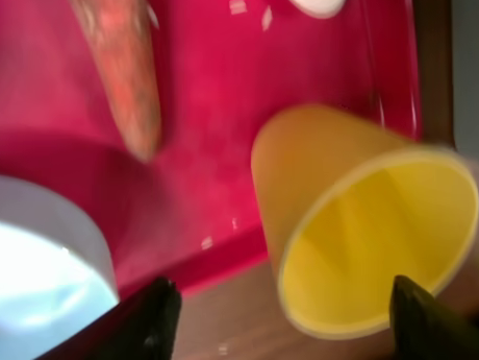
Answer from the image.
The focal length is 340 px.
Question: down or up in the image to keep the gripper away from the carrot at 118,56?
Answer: Down.

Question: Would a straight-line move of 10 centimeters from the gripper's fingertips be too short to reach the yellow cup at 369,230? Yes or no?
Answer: No.

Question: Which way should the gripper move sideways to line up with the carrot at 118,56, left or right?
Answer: Left.

